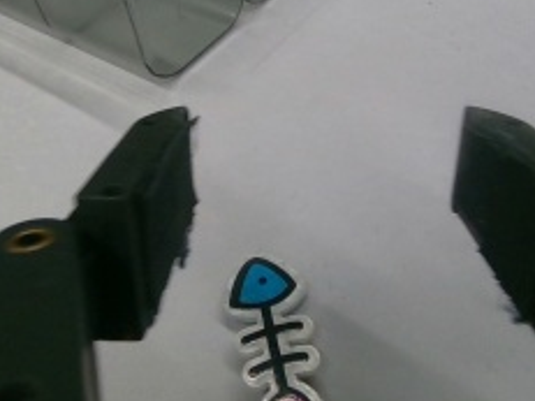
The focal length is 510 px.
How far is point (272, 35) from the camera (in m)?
0.22
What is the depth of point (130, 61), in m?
0.19
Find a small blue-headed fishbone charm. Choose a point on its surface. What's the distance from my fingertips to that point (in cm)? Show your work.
Where the fingertips would meet: pixel (323, 158), depth ≈ 11.2 cm
Small blue-headed fishbone charm: pixel (265, 286), depth ≈ 13.4 cm
Forward = object depth − fingertip depth = 13.4 − 11.2 = 2.2 cm
Right of the fingertips ≈ -1.4 cm
Down from the fingertips ≈ 3.5 cm
Distance = √(forward² + right² + down²) = √(2.2² + (-1.4)² + 3.5²) = 4.4 cm
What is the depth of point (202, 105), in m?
0.19
